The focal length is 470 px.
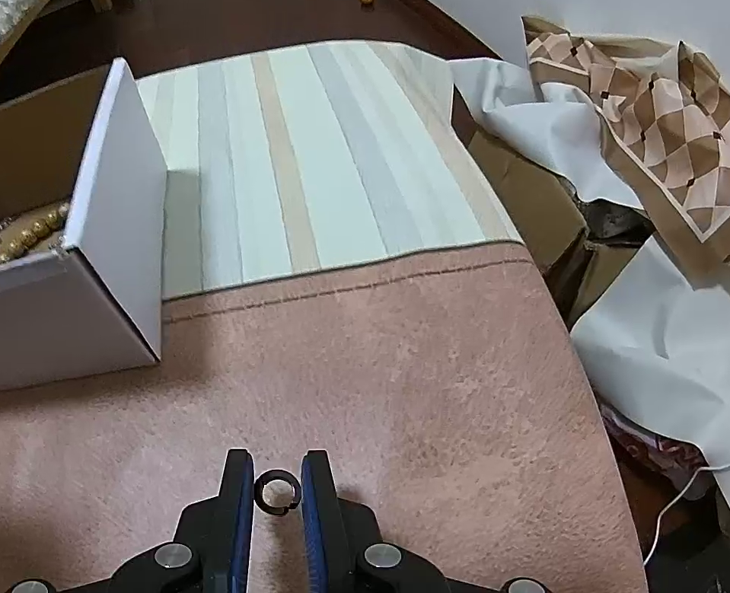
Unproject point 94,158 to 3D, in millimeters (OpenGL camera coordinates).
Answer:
(-85, 47, -129)

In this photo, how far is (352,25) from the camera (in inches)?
51.64

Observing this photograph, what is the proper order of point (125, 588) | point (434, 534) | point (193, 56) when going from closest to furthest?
1. point (125, 588)
2. point (434, 534)
3. point (193, 56)

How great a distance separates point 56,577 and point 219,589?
0.112 metres

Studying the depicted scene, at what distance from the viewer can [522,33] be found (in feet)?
3.018

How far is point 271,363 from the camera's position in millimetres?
169

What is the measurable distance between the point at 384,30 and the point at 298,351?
1405 millimetres

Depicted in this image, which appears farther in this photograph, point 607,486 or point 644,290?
point 644,290

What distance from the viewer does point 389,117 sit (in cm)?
25.6

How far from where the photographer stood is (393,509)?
0.462 feet

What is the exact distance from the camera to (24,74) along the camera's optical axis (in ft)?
4.294

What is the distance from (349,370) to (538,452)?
0.248ft

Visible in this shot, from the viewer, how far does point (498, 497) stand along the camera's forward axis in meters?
0.143

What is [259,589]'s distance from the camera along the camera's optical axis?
12.3cm

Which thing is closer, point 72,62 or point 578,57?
point 578,57

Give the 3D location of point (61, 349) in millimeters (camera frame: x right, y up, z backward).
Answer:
(-108, -18, -143)

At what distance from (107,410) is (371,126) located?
0.196 meters

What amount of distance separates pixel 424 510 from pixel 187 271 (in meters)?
0.136

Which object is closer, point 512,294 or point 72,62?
point 512,294

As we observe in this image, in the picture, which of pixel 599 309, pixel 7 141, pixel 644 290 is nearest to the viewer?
pixel 7 141

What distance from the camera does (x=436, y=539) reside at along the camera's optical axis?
13.5 cm

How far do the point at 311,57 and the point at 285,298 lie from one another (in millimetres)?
207

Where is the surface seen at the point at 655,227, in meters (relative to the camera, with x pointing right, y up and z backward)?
(0.388, 0.098, -0.532)
